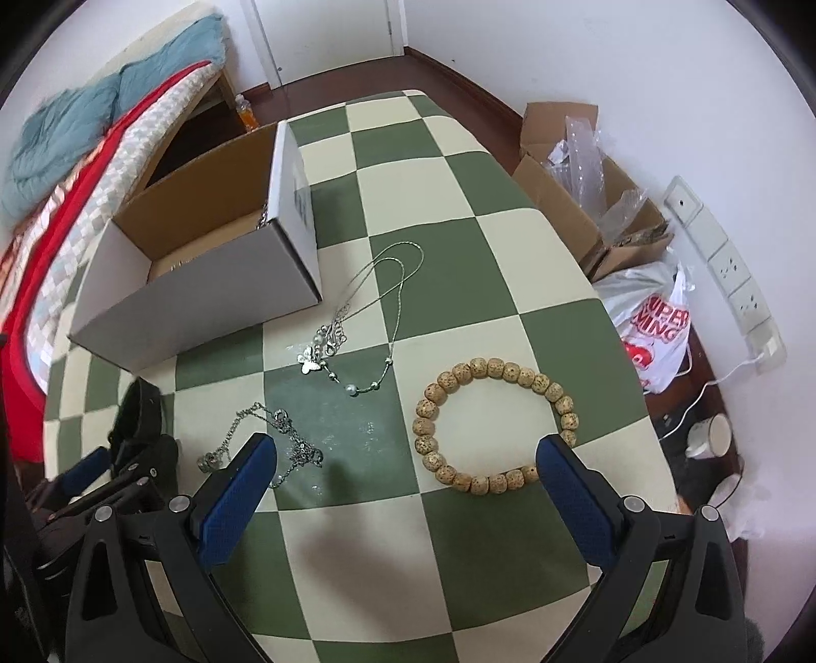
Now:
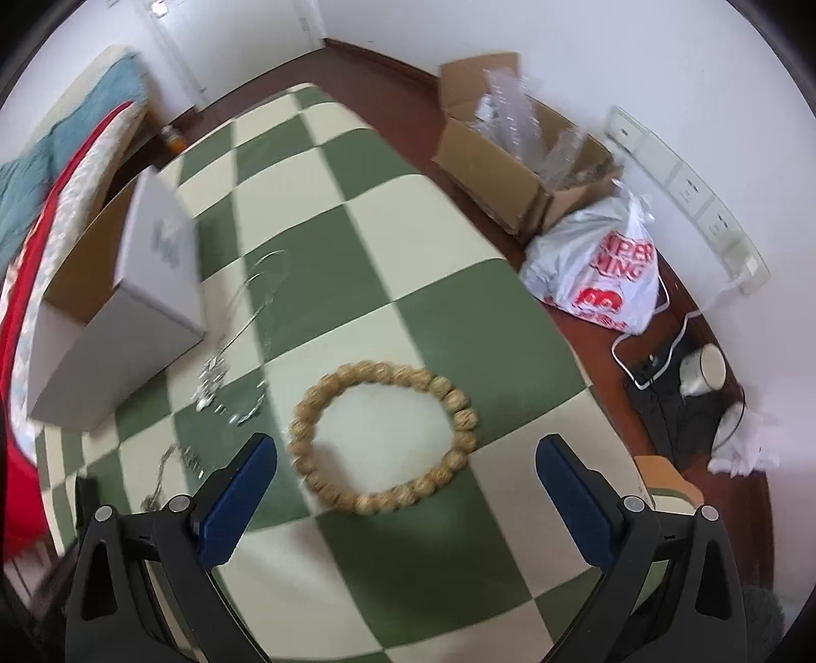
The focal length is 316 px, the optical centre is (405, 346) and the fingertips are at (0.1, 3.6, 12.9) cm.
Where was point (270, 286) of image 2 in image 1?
[402, 272]
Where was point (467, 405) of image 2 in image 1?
[572, 410]
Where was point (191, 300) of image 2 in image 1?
[314, 262]
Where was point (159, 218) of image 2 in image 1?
[295, 171]
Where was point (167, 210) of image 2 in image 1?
[298, 166]
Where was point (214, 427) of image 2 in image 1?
[318, 393]
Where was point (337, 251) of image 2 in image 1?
[469, 258]
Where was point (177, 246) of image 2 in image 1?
[304, 205]
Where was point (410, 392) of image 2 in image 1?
[529, 392]
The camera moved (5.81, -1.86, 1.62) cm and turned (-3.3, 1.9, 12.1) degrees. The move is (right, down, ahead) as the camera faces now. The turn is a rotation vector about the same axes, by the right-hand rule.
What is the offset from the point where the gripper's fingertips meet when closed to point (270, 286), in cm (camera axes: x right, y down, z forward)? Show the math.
Match in image 1: (402, 272)
Lens distortion: too large to triangulate
Depth by eye ≈ 16.5 cm
Right of the camera ≈ -7.7 cm
Down from the camera ≈ -3.4 cm
From the fingertips = (right, down, depth) - fingertips = (-7.7, -3.4, 16.5) - (0.1, 3.6, 12.9) = (-7.8, -7.0, 3.6) cm
Would closing now pinch that exact spot? no
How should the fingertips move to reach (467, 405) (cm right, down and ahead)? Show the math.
Match in image 1: (572, 410)
Lens distortion: too large to triangulate
Depth by eye ≈ 13.2 cm
Right of the camera = (x - centre x) * depth / focal length = (467 - 405) * 13.2 / 316 = 2.6 cm
Down from the camera = (y - centre y) * depth / focal length = (405 - 346) * 13.2 / 316 = 2.5 cm
From the fingertips = (right, down, depth) - fingertips = (2.6, 2.5, 13.2) - (0.1, 3.6, 12.9) = (2.5, -1.1, 0.3) cm
Would closing now pinch that exact spot? maybe
